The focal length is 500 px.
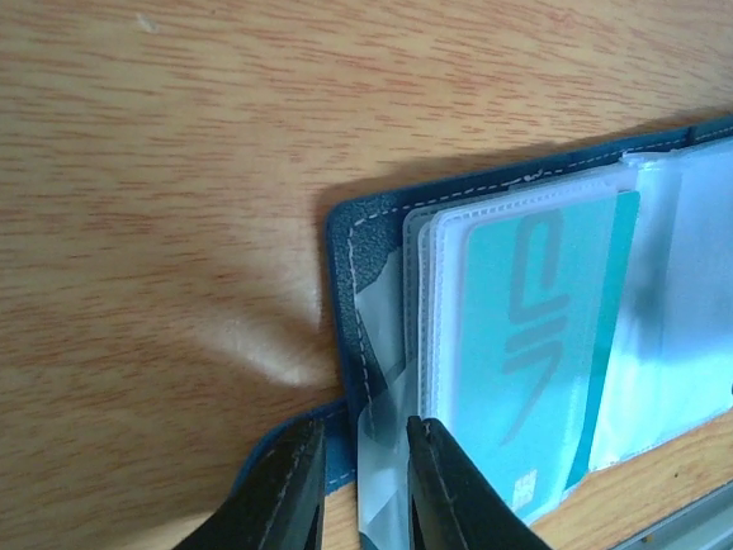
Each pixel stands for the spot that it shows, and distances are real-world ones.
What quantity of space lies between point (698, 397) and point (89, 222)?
0.19 metres

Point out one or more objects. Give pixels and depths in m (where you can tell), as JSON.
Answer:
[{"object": "clear sleeve", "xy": [381, 475]}, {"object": "desk", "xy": [152, 160], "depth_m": 0.070}, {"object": "card holder", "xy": [345, 287], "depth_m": 0.089}]

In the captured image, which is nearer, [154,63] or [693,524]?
[154,63]

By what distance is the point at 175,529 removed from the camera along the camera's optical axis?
9.1 centimetres

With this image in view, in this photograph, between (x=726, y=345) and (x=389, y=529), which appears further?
(x=726, y=345)

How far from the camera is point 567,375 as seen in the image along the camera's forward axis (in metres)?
0.12

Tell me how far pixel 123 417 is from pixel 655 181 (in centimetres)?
12.6

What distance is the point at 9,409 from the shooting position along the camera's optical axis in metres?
0.07

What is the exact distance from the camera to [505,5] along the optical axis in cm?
9.2

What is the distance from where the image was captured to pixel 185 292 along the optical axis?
0.256 ft

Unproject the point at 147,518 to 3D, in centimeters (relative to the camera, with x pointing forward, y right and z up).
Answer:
(8.7, -3.9, -4.3)

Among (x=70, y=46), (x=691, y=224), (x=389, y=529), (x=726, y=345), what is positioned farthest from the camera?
(x=726, y=345)

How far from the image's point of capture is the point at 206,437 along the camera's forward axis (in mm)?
88

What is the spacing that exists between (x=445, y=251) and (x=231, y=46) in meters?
0.05

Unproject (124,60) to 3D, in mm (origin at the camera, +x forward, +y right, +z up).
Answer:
(64, -32, 28)

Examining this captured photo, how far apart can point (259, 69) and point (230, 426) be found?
0.06m

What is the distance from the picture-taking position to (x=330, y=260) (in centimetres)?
8.8

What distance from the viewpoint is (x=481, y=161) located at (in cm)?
10.0
